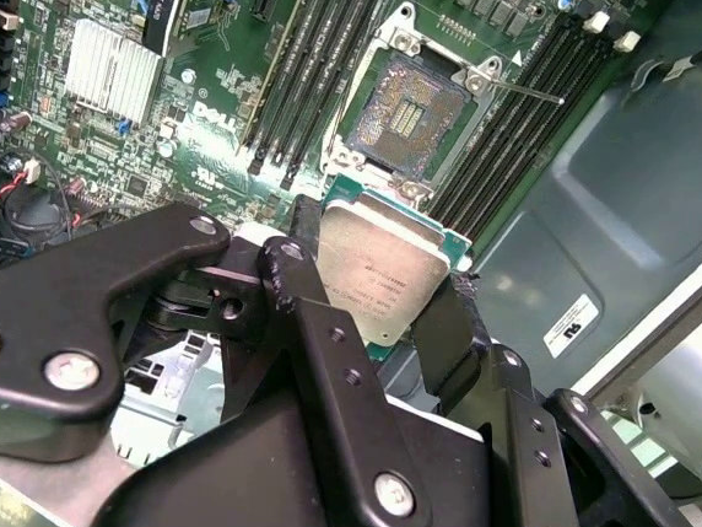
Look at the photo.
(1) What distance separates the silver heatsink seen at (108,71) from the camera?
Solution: Looking through the camera, the silver heatsink seen at (108,71) is about 26.4 cm away.
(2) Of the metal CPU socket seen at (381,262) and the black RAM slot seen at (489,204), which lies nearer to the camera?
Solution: Looking at the metal CPU socket seen at (381,262) and the black RAM slot seen at (489,204), the camera sits closer to the metal CPU socket.
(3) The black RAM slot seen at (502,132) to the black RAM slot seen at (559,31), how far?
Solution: The vector from the black RAM slot seen at (502,132) to the black RAM slot seen at (559,31) has a length of 5.7 cm.
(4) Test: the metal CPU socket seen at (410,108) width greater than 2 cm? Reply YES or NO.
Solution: YES
